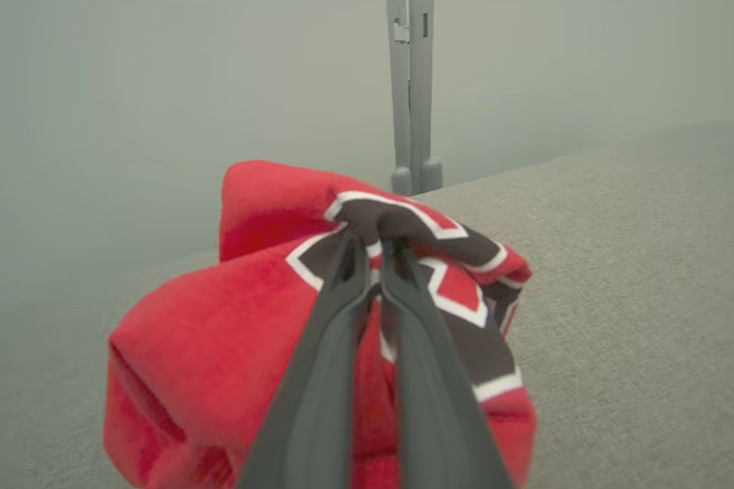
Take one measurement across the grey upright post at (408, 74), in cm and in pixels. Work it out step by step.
Physical size ~ 7.4 cm
Edges: (390, 75), (432, 74)
Size in the image = sqrt((432 - 390)**2 + (75 - 74)**2) = 42 px
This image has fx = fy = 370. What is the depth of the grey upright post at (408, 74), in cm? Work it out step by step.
Distance = focal length * physical size / size in the image = 370 * 7.4 / 42 = 65.2 cm
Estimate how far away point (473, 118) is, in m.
0.69
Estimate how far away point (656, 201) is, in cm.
35.5
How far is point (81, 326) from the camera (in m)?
0.31
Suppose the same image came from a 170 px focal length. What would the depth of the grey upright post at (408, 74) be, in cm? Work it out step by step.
Distance = focal length * physical size / size in the image = 170 * 7.4 / 42 = 30.0 cm
